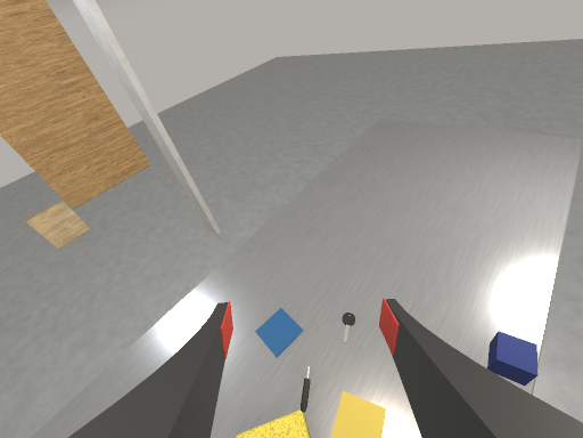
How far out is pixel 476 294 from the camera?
447 mm

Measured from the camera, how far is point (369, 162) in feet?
2.647

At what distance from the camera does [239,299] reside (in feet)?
1.763

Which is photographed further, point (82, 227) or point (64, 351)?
point (82, 227)

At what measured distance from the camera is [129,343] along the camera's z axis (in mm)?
1227

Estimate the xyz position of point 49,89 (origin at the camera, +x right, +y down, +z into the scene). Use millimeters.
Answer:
(-1837, -981, 1982)

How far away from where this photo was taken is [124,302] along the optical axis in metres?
1.417

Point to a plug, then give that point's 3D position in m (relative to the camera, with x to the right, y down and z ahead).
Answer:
(305, 391), at (0.021, 0.254, 0.385)

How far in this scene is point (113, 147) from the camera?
240.8 cm

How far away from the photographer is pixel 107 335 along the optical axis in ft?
4.214

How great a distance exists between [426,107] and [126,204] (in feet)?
9.114

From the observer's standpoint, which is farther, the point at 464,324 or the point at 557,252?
the point at 557,252

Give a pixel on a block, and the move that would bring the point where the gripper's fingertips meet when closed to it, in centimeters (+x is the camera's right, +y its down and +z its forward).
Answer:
(358,419), offset (7.2, 19.2, 18.0)

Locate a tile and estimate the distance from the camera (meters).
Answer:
(279, 332), 0.466 meters

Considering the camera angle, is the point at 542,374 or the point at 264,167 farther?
the point at 264,167

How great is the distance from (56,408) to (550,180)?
6.077 feet

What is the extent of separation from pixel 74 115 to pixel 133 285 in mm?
1634

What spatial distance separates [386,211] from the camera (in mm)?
637

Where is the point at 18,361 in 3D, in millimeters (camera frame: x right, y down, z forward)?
(-1340, 697, 1282)

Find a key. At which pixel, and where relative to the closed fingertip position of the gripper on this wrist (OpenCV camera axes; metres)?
(349,323), offset (0.092, 0.132, 0.318)

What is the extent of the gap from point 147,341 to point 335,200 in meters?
0.532
